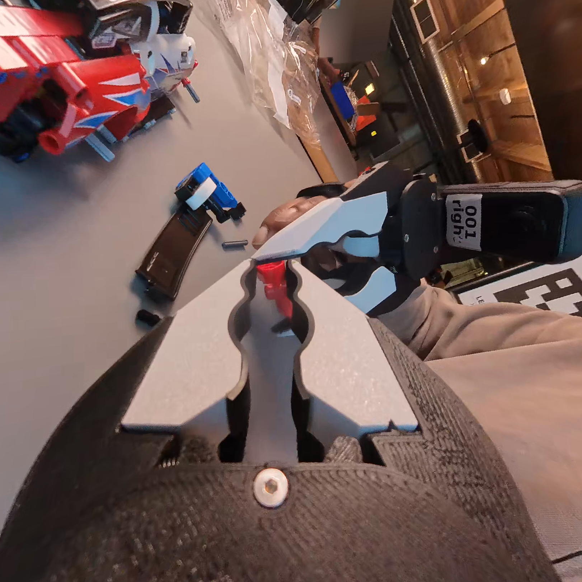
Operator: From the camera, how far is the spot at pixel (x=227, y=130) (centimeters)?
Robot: 31.4
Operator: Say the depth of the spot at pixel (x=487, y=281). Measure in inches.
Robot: 29.6
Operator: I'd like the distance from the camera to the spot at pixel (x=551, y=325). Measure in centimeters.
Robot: 35.2
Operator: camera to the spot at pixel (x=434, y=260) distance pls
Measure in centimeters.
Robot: 23.7
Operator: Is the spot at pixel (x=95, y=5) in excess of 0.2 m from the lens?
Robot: no
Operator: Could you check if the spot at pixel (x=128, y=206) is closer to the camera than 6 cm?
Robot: no
